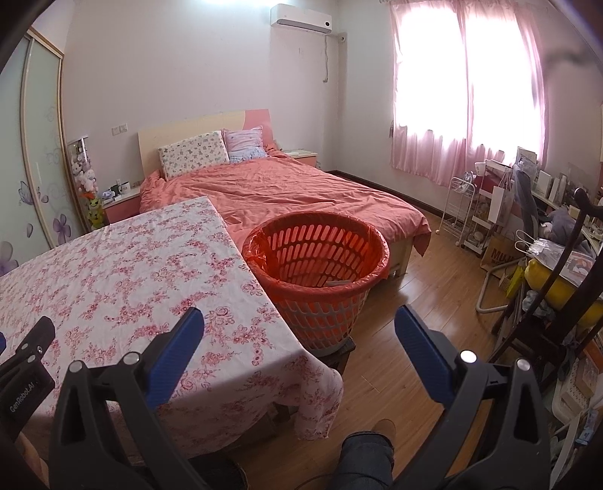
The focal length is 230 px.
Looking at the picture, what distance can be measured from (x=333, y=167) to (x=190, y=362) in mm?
3491

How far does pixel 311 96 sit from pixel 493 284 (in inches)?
116.47

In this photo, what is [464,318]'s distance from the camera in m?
1.08

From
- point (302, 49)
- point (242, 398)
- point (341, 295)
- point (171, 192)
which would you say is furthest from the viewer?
point (302, 49)

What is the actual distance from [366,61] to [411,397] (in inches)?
134.12

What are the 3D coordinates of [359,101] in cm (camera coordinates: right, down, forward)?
(79.6, -193.7, 258.5)

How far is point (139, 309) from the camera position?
0.906 ft

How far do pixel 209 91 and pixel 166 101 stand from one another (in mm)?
490

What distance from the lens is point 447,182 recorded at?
1958 millimetres

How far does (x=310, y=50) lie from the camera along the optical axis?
226.1cm

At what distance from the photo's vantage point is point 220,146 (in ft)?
6.83

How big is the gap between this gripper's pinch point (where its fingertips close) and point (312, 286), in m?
0.53

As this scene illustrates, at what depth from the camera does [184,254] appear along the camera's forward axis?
399mm

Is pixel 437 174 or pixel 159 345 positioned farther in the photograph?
pixel 437 174

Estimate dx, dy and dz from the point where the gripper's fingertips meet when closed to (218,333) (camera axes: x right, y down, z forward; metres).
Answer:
(-0.100, 0.070, 0.126)

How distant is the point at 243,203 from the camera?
1.29 metres

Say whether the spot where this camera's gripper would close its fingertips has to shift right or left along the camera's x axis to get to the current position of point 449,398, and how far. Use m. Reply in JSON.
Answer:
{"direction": "right", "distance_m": 0.052}

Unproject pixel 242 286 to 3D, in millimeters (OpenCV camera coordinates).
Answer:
(-84, 58, 329)

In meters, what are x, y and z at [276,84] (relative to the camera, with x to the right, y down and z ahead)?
(-0.283, -1.970, 2.310)

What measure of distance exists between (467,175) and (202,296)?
7.023 ft

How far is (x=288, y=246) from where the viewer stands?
1.879ft

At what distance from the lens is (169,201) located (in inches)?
53.73

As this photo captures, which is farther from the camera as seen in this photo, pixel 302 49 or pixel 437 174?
pixel 302 49

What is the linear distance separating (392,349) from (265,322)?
962 mm

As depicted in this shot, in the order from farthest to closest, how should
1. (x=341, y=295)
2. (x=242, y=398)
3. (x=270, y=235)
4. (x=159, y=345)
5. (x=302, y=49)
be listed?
1. (x=302, y=49)
2. (x=270, y=235)
3. (x=341, y=295)
4. (x=242, y=398)
5. (x=159, y=345)

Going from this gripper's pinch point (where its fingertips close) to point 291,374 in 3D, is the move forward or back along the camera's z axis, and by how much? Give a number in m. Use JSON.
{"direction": "forward", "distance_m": 0.125}
